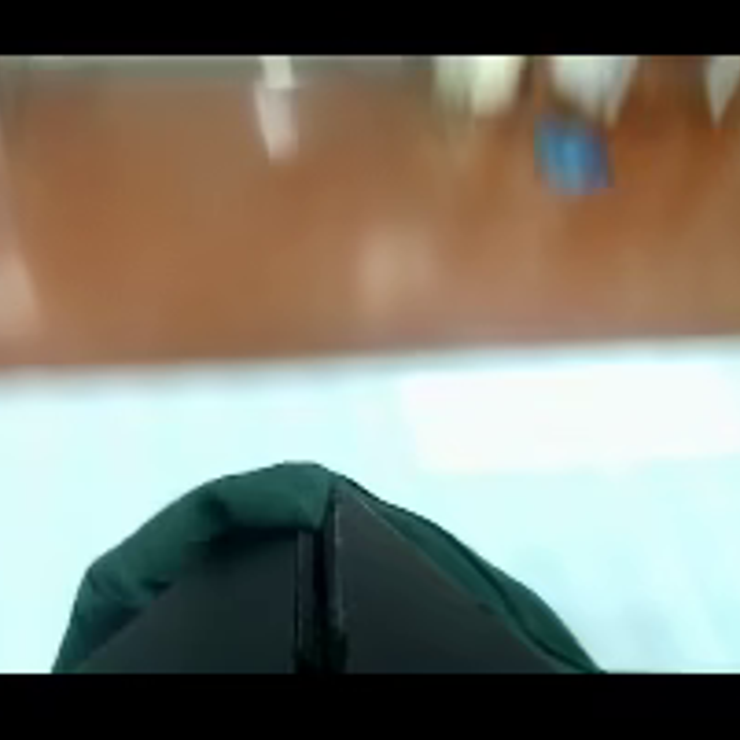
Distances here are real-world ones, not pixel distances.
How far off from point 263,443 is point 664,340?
1.522 ft

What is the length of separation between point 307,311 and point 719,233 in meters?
0.550

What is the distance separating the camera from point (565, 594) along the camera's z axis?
0.758 meters

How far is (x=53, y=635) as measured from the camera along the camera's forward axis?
0.666 meters

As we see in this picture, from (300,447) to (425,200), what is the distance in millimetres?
418

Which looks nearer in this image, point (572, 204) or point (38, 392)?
point (38, 392)

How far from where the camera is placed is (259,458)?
808mm

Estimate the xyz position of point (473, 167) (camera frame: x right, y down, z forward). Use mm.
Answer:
(134, -264, 1162)

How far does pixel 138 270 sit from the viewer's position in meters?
0.950

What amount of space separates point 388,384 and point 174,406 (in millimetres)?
212

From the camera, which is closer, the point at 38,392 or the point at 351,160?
the point at 38,392

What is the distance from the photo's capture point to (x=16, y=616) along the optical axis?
67.0 cm

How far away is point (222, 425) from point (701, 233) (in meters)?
0.667

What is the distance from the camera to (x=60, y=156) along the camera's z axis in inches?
41.96

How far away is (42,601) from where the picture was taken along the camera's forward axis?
0.682 metres

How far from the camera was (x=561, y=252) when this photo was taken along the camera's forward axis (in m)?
1.067

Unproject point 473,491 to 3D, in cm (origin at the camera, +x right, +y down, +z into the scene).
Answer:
(9.4, 11.1, 81.5)

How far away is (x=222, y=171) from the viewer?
108.8cm

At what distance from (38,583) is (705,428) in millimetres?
647

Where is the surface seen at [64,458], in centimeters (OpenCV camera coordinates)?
(-27.2, 7.9, 77.7)
